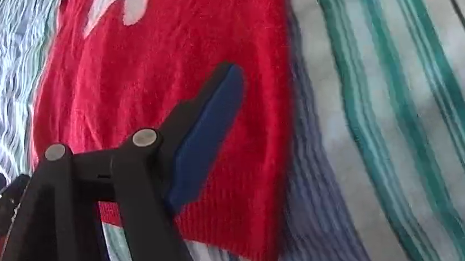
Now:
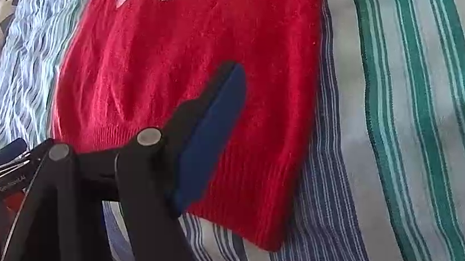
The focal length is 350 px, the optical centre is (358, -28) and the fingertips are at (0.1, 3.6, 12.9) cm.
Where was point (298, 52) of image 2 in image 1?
[269, 58]
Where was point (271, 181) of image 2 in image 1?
[258, 193]
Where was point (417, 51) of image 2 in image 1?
[388, 42]
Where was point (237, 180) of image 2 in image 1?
[224, 197]
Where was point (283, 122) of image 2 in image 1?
[262, 131]
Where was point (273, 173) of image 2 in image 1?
[259, 185]
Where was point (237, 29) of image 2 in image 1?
[204, 43]
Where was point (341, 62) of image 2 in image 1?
[313, 63]
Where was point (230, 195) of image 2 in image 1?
[219, 213]
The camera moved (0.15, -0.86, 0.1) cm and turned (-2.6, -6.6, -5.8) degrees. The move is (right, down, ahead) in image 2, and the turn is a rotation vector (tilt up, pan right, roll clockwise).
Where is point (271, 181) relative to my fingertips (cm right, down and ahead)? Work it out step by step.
In image 1: (258, 193)
Lens distortion: too large to triangulate
Depth by eye ≈ 13.6 cm
Right of the camera ≈ -4.0 cm
Down from the camera ≈ 9.6 cm
Offset = (right, down, depth) − fingertips = (-4.0, 9.6, 13.6) − (0.1, 3.6, 12.9) = (-4.1, 6.0, 0.7) cm
Between the fingers? no
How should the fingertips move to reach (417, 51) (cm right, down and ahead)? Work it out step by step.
In image 1: (388, 42)
Lens distortion: small
Without the rotation = (388, 42) rotated by (2.6, 6.6, 5.8) degrees = (422, 31)
Disparity in y = 31 − 51 = -20 px
Pixels from centre = 31 − (-28) = 59 px
Depth = (focal length × move down − pixels from centre × move ahead) / disparity = (350 × (-0.86) − 59 × 0.1) / (-20) = (-301 − 5.9) / (-20) = -306.9 / (-20) = 15.3 cm
Right of the camera = (x − centre x) × depth / focal length = (417 − 358) × 15.3 / 350 = 2.6 cm
Down from the camera = (y − centre y) × depth / focal length = (51 − (-28)) × 15.3 / 350 = 3.5 cm
Offset = (right, down, depth) − fingertips = (2.6, 3.5, 15.3) − (0.1, 3.6, 12.9) = (2.5, -0.1, 2.4) cm
Between the fingers? no
